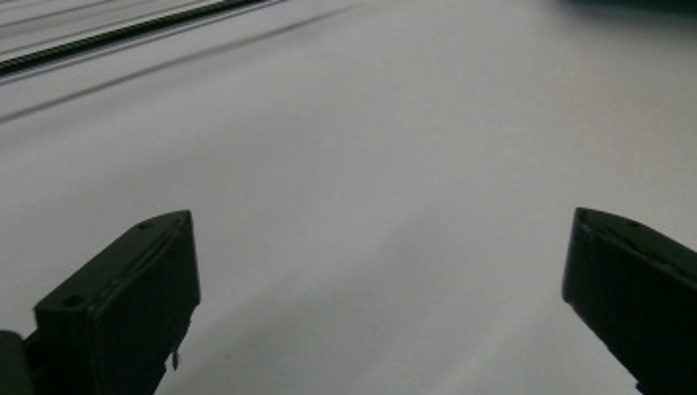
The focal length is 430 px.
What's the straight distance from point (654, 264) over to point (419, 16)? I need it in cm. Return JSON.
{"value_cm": 19.9}
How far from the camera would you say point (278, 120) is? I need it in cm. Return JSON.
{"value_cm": 17.6}
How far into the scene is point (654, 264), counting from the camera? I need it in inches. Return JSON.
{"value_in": 2.8}
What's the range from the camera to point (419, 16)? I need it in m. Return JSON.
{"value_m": 0.236}
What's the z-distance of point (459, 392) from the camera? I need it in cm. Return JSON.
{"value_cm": 12.4}
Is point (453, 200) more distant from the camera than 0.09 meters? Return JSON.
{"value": true}
